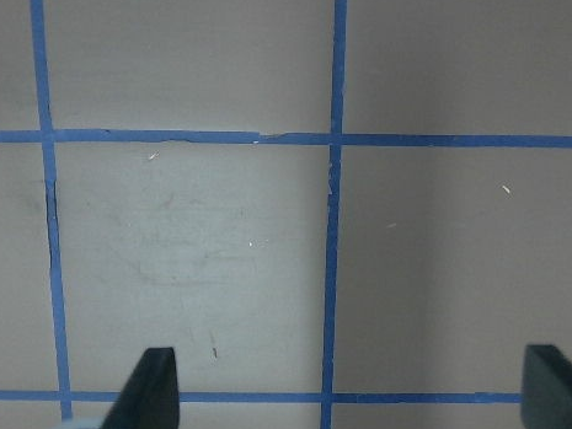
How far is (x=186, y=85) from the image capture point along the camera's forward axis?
0.475 meters

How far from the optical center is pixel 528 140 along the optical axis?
0.480 m

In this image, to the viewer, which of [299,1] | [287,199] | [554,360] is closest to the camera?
[554,360]

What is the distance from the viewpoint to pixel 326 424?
1.762ft

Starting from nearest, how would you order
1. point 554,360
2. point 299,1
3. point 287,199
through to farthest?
1. point 554,360
2. point 299,1
3. point 287,199

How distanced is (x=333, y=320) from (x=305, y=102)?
19.4 centimetres

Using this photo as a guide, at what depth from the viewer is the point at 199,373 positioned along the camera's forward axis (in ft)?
1.732

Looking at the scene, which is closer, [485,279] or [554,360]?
[554,360]

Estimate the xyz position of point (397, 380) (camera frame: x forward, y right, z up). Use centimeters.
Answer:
(52.7, 10.3, -15.3)

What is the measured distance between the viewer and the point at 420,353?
521 mm

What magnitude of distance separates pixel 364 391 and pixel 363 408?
0.018 m

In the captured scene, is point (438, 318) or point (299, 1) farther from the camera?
point (438, 318)

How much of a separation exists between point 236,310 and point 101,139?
0.186 metres

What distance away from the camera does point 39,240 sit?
0.504 m

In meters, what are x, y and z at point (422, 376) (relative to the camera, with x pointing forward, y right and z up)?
(0.526, 0.126, -0.150)

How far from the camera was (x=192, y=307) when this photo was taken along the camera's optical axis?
515mm

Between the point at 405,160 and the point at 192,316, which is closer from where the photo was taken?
the point at 405,160

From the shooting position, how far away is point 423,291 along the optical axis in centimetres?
50.9

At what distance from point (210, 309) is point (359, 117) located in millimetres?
212

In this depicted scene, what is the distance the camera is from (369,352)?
1.711 ft

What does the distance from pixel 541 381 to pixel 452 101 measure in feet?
1.238

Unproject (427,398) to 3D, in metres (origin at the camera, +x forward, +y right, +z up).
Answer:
(0.530, 0.132, -0.172)

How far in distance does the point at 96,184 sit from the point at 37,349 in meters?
0.163
